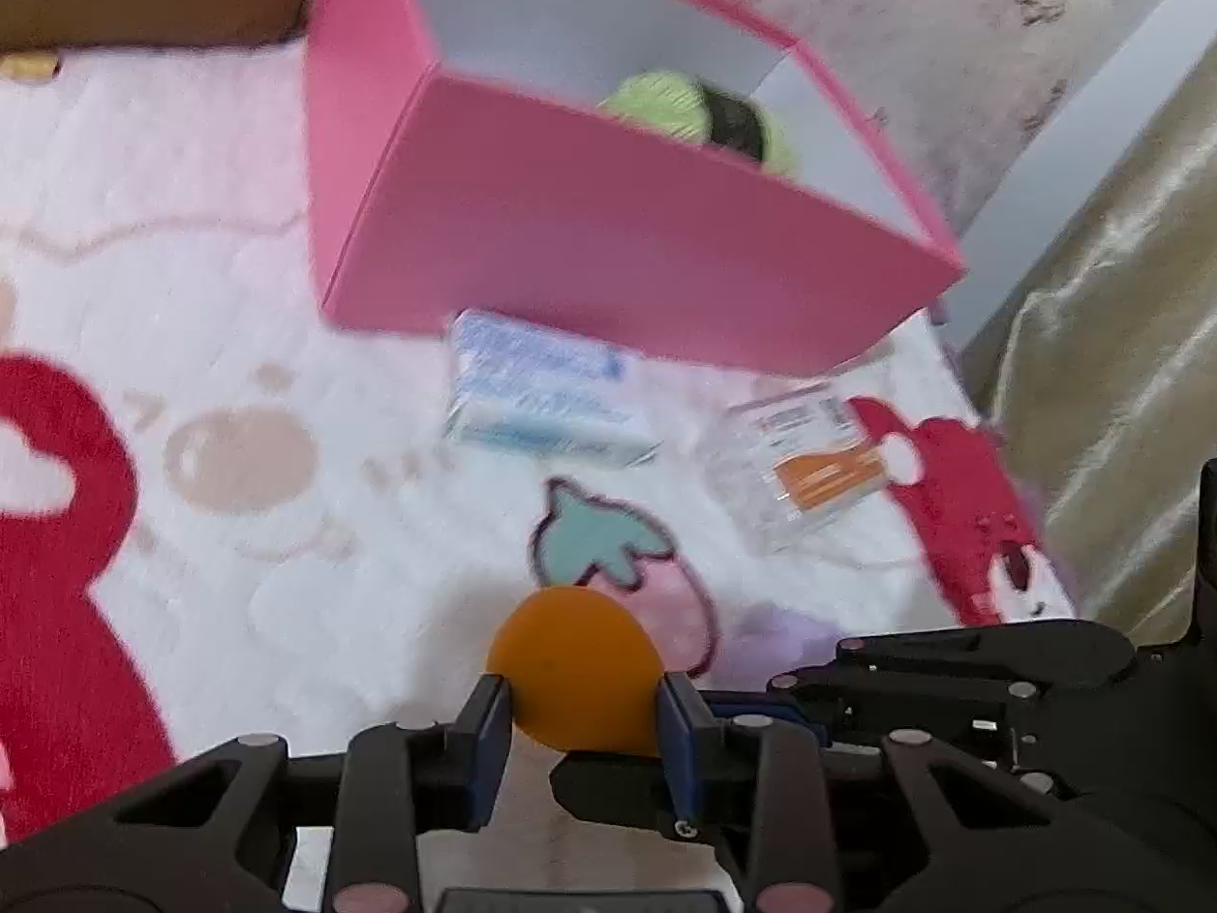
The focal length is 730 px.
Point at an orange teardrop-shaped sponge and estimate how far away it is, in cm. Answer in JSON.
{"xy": [579, 663], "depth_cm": 15.4}
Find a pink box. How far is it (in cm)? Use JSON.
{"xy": [471, 174], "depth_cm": 18.8}
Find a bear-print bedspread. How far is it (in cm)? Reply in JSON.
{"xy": [116, 515], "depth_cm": 17.4}
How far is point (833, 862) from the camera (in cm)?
6.5
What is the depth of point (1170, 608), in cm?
61.2
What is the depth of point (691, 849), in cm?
21.4
